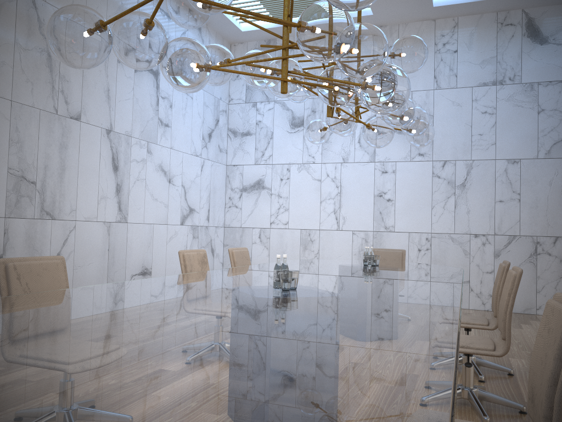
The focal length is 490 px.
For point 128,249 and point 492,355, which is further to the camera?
point 128,249

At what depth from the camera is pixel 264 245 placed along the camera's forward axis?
9479 mm

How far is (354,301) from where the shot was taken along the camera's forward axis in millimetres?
2601

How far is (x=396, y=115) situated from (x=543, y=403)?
2.84m

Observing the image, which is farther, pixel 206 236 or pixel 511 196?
pixel 206 236

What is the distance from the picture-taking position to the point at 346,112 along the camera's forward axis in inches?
163

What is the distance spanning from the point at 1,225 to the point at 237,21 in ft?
19.2

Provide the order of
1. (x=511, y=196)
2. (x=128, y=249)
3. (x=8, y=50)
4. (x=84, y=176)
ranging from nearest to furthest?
(x=8, y=50) < (x=84, y=176) < (x=128, y=249) < (x=511, y=196)

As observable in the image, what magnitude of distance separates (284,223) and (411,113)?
18.2 ft

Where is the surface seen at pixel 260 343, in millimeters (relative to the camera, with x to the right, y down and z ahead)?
(-66, 424, 1556)

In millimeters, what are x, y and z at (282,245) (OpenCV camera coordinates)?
(37, 659, 9352)

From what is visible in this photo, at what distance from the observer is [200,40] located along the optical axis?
884 centimetres

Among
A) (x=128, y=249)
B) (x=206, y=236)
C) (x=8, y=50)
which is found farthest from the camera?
(x=206, y=236)

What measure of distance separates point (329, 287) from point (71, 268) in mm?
4031

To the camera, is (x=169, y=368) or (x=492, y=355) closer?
(x=169, y=368)

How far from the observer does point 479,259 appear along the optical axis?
8097 millimetres

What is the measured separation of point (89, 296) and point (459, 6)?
7821mm

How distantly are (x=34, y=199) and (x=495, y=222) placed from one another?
6.83 metres

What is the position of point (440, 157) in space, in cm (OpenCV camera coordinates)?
(275, -92, 840)

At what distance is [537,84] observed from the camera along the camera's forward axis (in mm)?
7923

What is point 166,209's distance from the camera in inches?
312

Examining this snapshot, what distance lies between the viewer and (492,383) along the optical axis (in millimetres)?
4019

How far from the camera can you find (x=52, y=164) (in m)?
5.74
